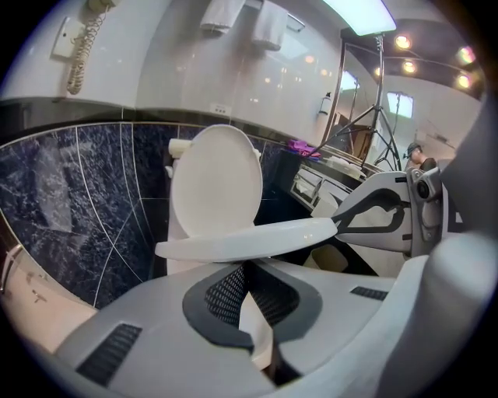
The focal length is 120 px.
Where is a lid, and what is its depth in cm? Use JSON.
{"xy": [216, 184], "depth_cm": 43.4}
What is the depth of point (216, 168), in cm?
41.6
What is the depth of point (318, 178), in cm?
48.2
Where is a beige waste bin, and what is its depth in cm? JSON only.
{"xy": [325, 257], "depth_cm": 71.9}
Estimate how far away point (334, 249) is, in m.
0.675
